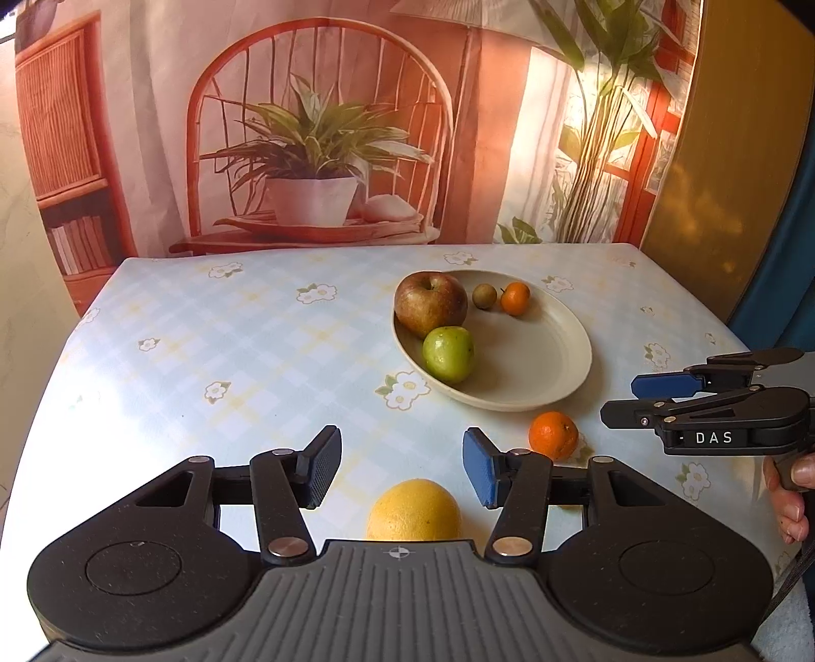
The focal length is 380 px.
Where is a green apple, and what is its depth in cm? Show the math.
Position in the image: (449, 354)
Endpoints: (447, 326), (447, 385)
Size in the image = 385 - 326 = 59 px
True size ≈ 4.8 cm
Distance = focal length · true size / size in the image = 380 · 4.8 / 59 = 30.9 cm
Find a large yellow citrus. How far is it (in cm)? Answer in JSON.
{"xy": [414, 511], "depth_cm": 18.9}
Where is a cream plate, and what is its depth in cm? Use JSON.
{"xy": [540, 357], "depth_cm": 35.8}
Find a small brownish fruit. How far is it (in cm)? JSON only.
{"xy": [484, 296], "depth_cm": 39.7}
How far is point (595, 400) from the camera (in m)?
0.324
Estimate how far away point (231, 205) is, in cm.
53.6
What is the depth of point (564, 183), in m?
0.616
